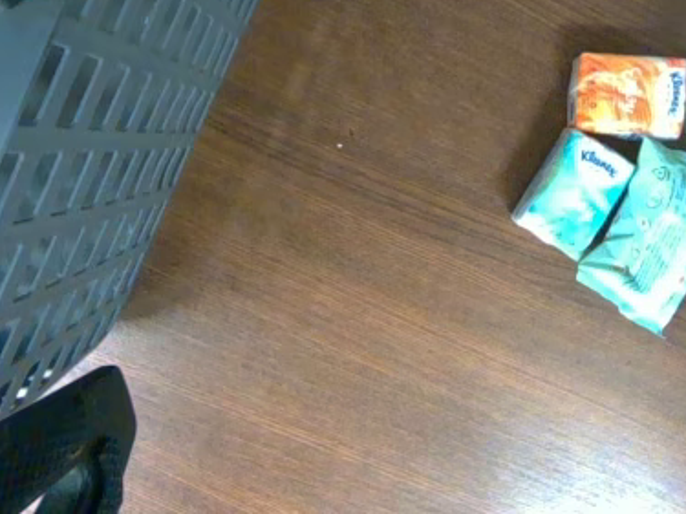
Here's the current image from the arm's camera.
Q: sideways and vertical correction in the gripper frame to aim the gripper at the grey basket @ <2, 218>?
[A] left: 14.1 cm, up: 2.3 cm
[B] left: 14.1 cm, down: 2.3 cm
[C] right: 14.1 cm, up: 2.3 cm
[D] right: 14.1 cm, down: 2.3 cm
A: B
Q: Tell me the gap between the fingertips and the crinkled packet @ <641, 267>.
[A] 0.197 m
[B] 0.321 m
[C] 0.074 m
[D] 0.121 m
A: B
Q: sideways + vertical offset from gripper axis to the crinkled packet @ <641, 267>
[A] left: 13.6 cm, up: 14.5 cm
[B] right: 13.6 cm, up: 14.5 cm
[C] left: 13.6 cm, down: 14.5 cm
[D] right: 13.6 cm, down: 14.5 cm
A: D
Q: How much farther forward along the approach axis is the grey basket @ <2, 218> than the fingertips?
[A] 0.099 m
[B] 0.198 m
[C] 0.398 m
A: A
